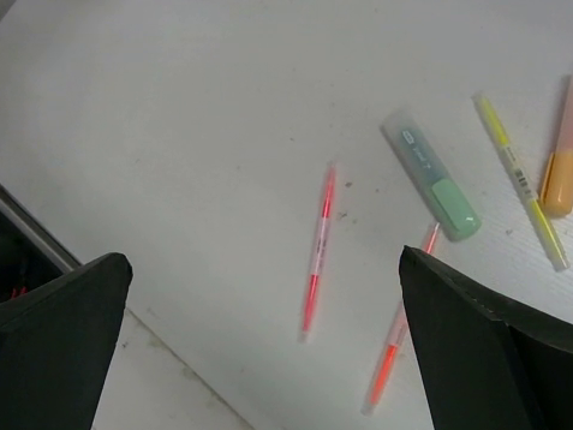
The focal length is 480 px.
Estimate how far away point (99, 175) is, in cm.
49.7
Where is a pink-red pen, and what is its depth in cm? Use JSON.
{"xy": [323, 224], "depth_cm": 40.0}
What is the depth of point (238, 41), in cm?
48.7
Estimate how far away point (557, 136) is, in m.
0.36
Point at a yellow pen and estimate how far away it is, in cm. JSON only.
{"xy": [545, 232], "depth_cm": 34.1}
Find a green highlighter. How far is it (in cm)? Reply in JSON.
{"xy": [449, 205], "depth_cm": 36.0}
